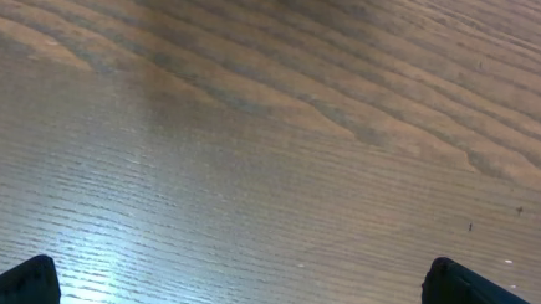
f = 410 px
What distance separates the spot at pixel (379, 178) from the camera? In cm, please. No need to be exact. Spell it out.
Answer: Twenty-six centimetres
Between the spot at pixel (409, 112) and the spot at pixel (121, 92), what's closest to the camera?
Answer: The spot at pixel (121, 92)
Which is closer to where the photo was taken from, the spot at pixel (489, 89) or the spot at pixel (87, 246)?
Answer: The spot at pixel (87, 246)
Kindly provide the distance between the spot at pixel (489, 89) and the spot at pixel (121, 92). In cm, please. No need to be exact. Spell it out.
Answer: Twenty-three centimetres
Need depth of the spot at pixel (280, 264) from the camera. In cm, please. No need to be exact. Spell it out.
Answer: Twenty-five centimetres
Range to the spot at pixel (143, 258)? In cm, please. No need to be exact. Spell it out.
Answer: Twenty-three centimetres
